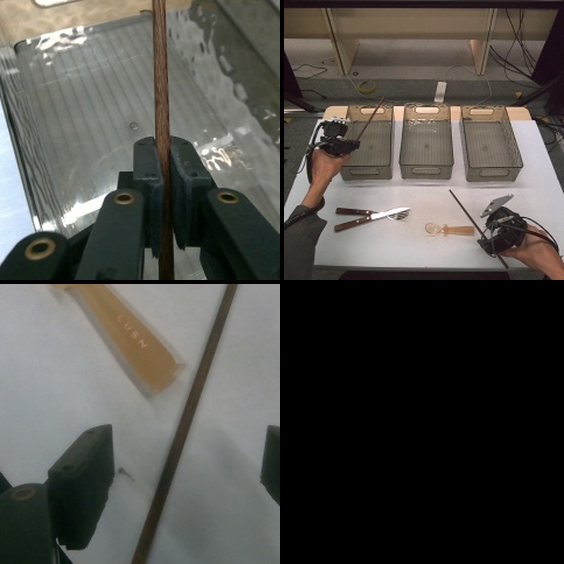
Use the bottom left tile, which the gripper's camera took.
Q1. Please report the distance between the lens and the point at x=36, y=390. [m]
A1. I'd estimate 0.132 m.

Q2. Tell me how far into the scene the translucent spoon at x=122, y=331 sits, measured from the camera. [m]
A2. The camera is 0.117 m from the translucent spoon at x=122, y=331.

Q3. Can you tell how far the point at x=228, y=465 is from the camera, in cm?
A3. 12.2 cm, roughly.

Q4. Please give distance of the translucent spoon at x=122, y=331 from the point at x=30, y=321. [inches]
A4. Best guess: 2.1 in.

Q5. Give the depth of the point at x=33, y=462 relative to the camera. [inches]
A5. Close to 5.1 in.

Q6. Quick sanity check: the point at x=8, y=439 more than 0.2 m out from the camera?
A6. No.

